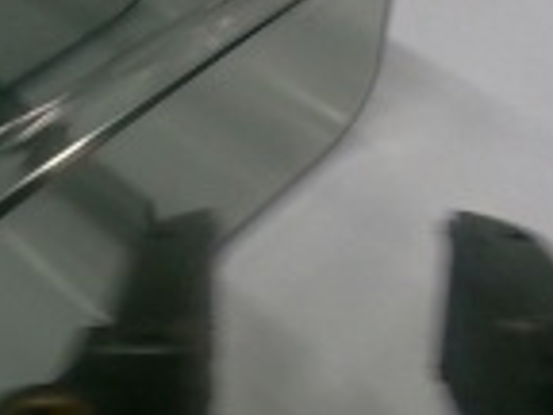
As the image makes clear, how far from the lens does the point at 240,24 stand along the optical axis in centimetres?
12.0

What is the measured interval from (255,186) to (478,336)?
7.3cm

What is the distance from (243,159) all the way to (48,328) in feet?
0.140

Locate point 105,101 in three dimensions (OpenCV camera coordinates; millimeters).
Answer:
(-22, -14, 109)

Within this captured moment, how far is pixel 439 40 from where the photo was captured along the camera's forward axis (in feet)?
0.626

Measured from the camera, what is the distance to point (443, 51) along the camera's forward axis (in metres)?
0.188

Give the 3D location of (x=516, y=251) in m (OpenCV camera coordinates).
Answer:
(0.026, 0.005, 0.090)

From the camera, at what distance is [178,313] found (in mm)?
81

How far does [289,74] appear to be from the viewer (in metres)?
0.135

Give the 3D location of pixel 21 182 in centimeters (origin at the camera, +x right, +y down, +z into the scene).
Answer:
(-3.1, -0.3, 10.0)

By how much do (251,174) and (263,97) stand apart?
0.019 meters

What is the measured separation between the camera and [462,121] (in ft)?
0.572

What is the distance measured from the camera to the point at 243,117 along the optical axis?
13.3 cm

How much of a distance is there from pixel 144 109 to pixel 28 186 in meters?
0.019

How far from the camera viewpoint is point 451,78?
0.598 feet

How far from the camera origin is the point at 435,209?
15.9 centimetres
